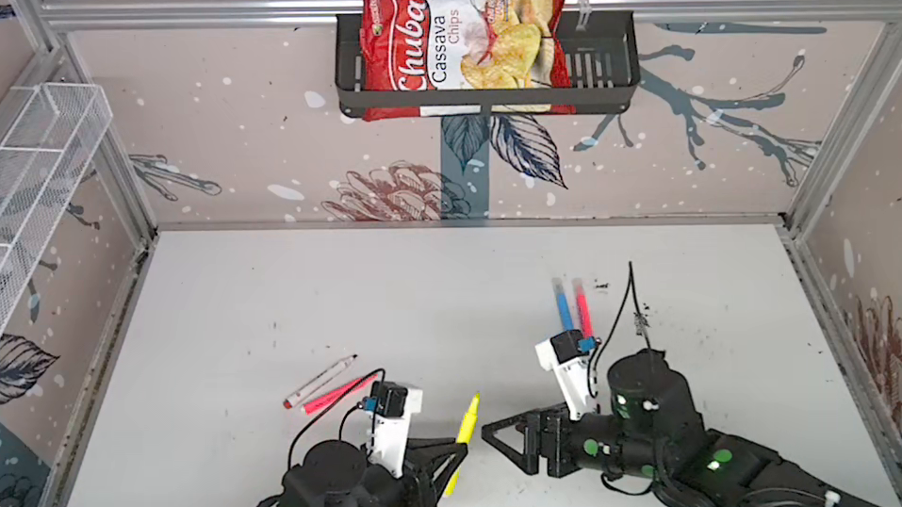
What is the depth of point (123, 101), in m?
1.073
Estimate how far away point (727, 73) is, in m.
1.061
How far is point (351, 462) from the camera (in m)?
0.618
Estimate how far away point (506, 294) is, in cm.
113.1
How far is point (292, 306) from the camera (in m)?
1.091
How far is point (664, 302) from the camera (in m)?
1.115
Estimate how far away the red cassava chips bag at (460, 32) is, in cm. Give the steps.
Endpoints: (364, 32), (556, 32)
Actual size ≈ 25.0 cm
Apparent size = 556 - 364 = 192 px
Focal length ≈ 690 px
Distance = focal length × actual size / apparent size = 690 × 25.0 / 192 = 89.8 cm
